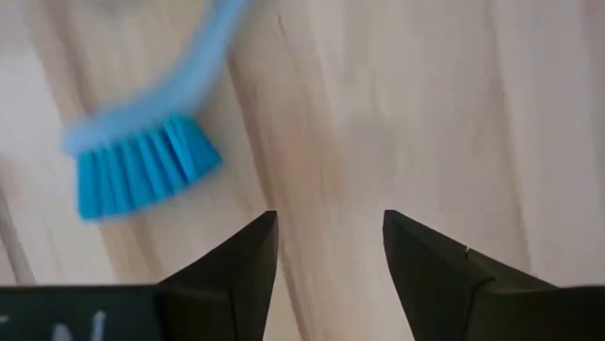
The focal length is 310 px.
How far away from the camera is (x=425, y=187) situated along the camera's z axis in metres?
0.169

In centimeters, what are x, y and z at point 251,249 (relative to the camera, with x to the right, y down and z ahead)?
(-1.3, 1.8, 7.4)

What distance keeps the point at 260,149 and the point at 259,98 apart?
2.6 cm

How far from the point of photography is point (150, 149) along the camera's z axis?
13.7cm

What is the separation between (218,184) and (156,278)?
6.6cm

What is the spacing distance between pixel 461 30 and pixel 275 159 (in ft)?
0.390

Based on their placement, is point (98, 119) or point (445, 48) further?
point (445, 48)

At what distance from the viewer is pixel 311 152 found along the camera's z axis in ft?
0.542

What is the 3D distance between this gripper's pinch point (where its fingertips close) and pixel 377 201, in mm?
67

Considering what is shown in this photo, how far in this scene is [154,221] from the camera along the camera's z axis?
0.169 m

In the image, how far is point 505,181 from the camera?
17.0 cm

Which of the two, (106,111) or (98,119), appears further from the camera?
(106,111)

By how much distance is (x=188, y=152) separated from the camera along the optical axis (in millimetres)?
140

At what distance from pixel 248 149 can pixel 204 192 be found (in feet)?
0.111

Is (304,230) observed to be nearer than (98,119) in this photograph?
No

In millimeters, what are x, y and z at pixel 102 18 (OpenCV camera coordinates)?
(-103, -79, 154)

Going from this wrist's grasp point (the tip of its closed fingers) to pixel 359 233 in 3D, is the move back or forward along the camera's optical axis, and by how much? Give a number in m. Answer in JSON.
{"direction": "forward", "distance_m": 0.062}

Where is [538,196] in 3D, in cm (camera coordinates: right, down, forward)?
(13.2, 1.3, 17.1)

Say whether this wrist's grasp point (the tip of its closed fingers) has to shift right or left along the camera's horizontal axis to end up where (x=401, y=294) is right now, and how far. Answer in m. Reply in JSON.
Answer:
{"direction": "right", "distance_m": 0.019}

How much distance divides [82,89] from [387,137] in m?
0.163

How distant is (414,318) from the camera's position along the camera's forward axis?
0.272 feet

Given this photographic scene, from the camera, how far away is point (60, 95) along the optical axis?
0.159 m

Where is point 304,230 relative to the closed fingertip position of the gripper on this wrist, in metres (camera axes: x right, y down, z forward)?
(-0.010, 0.013, 0.062)

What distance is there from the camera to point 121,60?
157 mm

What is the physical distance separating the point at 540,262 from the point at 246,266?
0.189m
